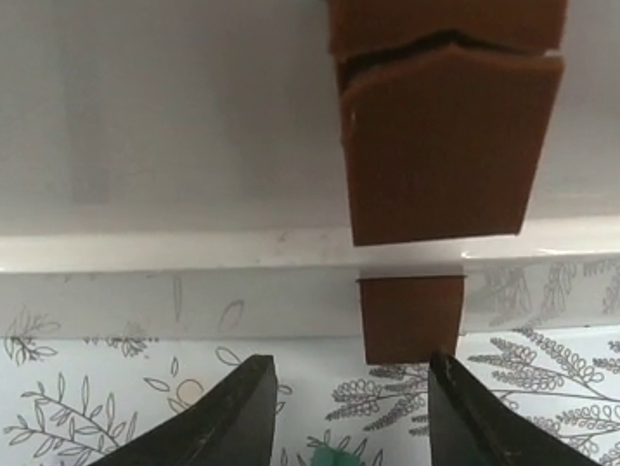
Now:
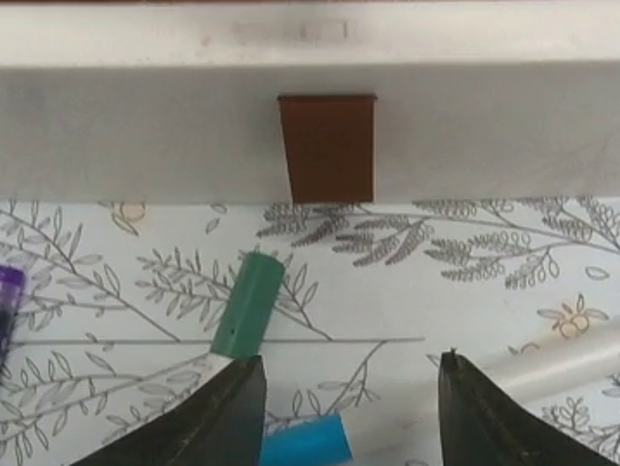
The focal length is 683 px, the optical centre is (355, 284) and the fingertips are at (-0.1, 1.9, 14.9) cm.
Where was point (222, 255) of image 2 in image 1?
[290, 442]
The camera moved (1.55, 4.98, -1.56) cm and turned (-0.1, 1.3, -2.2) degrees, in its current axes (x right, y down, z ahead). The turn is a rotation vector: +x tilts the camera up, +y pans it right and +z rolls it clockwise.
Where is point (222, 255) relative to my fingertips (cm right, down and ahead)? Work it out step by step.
Same point in image 1: (290, 442)
Lens distortion: small
Corrected for the turn = (290, 442) rotated by (0.1, -1.3, 2.2) degrees = (268, 438)
Parallax in y = 438 - 255 = 183 px
Pixels from centre = 438 - 284 = 154 px
Depth = (focal length * move down - pixels from centre * move ahead) / parallax = (683 * 4.98 - 154 * (-1.56)) / 183 = (3401.34 - (-240.24)) / 183 = 3641.58 / 183 = 19.9 cm
Right of the camera = (x - centre x) * depth / focal length = (222 - 355) * 19.9 / 683 = -3.9 cm
Down from the camera = (y - centre y) * depth / focal length = (255 - 284) * 19.9 / 683 = -0.8 cm
Offset = (right, down, depth) - fingertips = (-3.9, -0.8, 19.9) - (-0.1, 1.9, 14.9) = (-3.8, -2.7, 5.0) cm
Would the fingertips close on that exact spot? no
